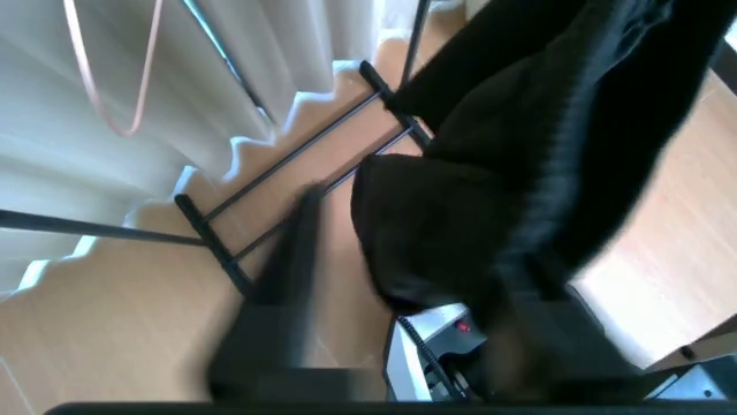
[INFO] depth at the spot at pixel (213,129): 109.4 centimetres
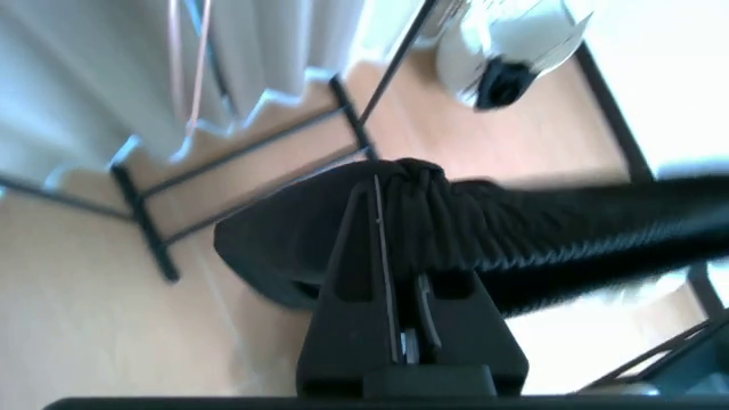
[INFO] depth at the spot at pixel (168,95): 99.3 centimetres
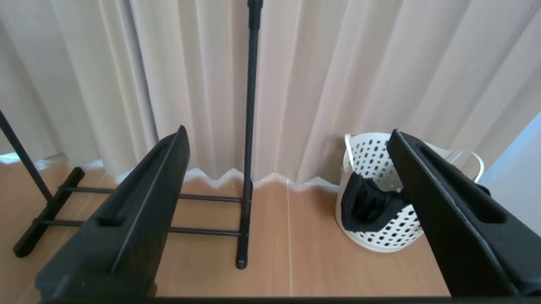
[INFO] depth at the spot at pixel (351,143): 105.2 centimetres
